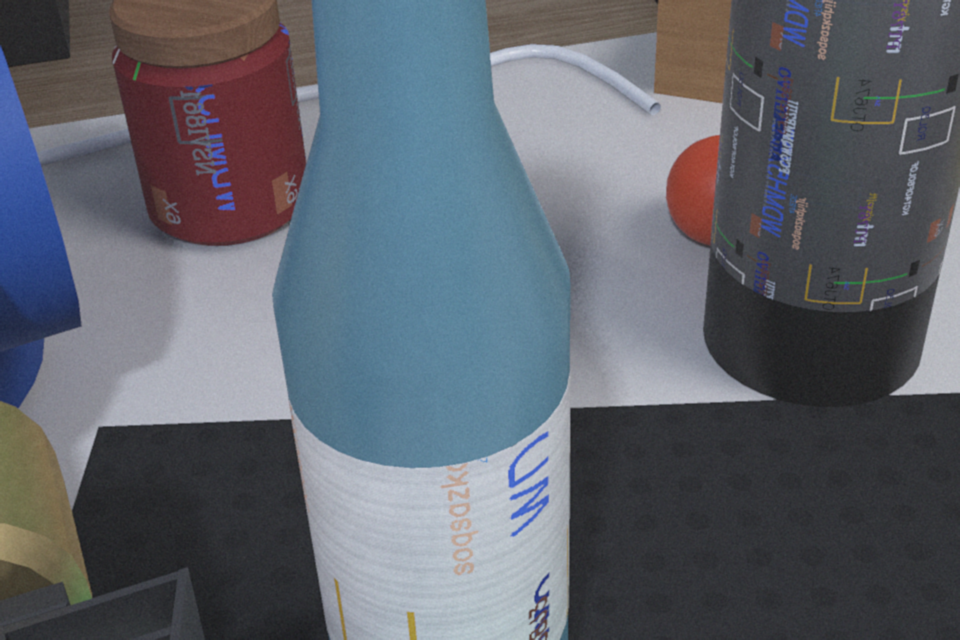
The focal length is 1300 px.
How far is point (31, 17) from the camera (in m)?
2.013
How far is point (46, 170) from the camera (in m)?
0.573
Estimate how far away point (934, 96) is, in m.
0.363
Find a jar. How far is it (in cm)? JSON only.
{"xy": [210, 115], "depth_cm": 47.8}
